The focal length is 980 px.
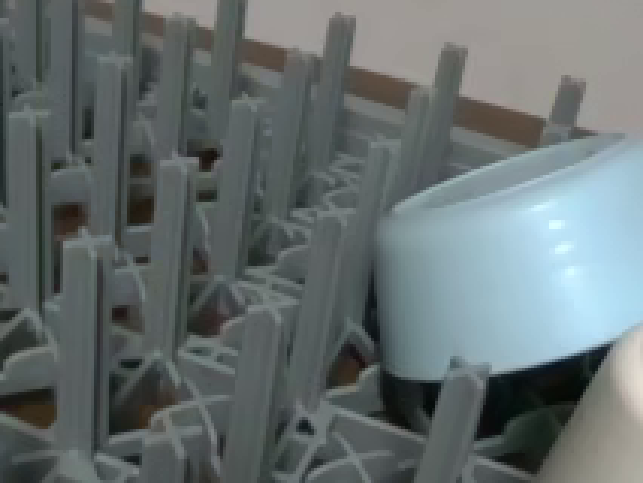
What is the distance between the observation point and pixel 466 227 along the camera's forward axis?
0.286 m

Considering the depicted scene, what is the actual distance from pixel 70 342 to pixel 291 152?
0.532 ft

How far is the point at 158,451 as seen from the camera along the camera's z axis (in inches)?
8.13

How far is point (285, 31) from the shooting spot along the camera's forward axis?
2.103ft

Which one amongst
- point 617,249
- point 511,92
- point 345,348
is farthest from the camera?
point 511,92

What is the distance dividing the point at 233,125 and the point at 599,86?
320 mm

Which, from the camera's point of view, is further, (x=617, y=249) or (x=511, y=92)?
(x=511, y=92)

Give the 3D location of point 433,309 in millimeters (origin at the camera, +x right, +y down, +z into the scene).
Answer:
(34, 20, 295)

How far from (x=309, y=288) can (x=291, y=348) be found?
29 mm

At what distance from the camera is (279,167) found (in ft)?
1.384

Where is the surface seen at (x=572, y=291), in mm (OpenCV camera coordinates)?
(71, 14, 274)

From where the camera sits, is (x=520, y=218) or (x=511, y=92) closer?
(x=520, y=218)

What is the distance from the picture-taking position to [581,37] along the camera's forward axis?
58.6cm

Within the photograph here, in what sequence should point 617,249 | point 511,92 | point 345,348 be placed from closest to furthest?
1. point 617,249
2. point 345,348
3. point 511,92

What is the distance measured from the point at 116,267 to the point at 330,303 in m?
0.099

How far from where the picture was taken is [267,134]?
0.477 meters

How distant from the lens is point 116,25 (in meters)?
0.483

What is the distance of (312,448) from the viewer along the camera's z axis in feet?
1.054

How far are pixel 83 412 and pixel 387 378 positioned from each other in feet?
0.363

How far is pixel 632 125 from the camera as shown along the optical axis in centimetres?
60.3

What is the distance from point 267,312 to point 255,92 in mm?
288

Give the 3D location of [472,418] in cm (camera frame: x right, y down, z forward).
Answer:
(3.9, 4.5, 25.0)

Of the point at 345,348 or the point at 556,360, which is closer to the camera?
the point at 556,360
